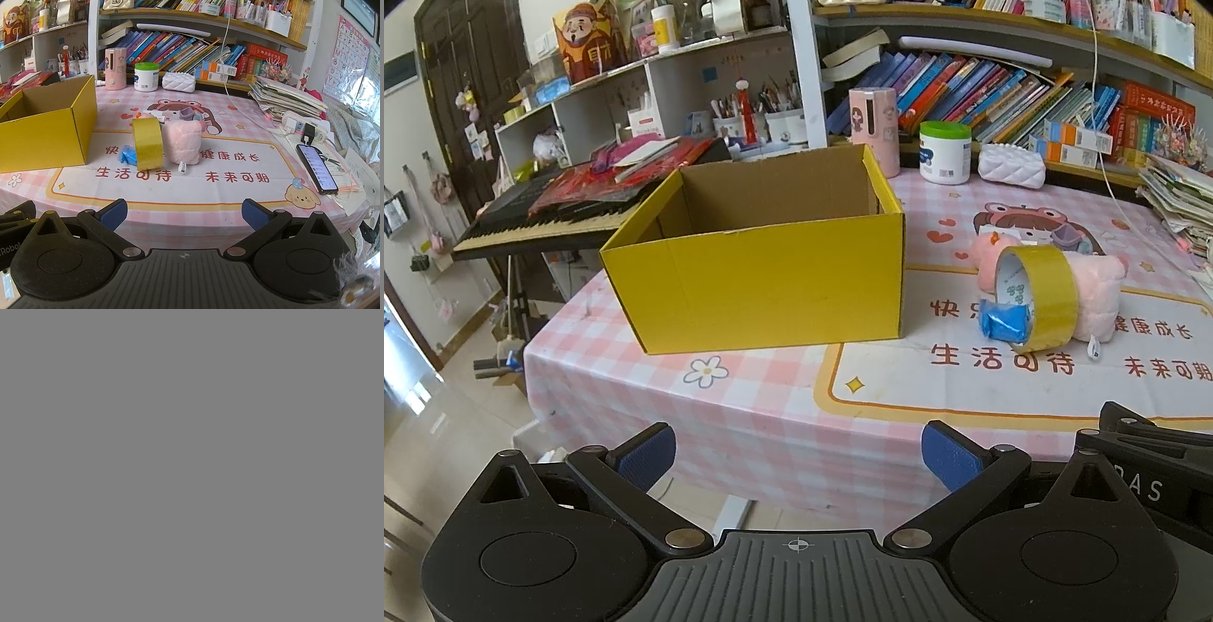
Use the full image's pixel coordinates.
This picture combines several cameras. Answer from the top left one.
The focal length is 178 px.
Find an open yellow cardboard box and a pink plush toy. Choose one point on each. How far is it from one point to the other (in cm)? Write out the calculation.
Open yellow cardboard box: pixel (45, 133), depth ≈ 23.1 cm
Pink plush toy: pixel (183, 143), depth ≈ 29.5 cm
Difference in the image plane ≈ 23.3 cm
Depth difference = 29.5 - 23.1 = 6.4 cm
Total distance = sqrt(difference in the image plane^2 + depth difference^2) = sqrt(23.3^2 + 6.4^2) = 24.2 cm
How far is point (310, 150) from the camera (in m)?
0.399
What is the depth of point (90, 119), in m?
0.363
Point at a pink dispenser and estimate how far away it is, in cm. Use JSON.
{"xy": [116, 69], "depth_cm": 55.9}
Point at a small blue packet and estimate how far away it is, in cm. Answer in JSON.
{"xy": [128, 154], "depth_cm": 30.1}
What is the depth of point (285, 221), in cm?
7.3
